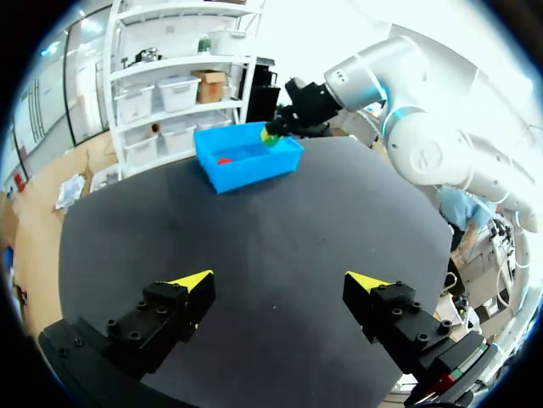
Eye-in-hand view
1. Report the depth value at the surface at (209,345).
6.9 in from the camera.
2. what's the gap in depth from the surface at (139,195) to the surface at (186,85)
It's 23.6 in farther away.
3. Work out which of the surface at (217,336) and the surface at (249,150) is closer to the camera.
The surface at (217,336) is the nearer one.
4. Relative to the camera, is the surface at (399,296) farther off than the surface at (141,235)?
nope
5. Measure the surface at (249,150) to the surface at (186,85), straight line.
Somewhere around 38.3 in.
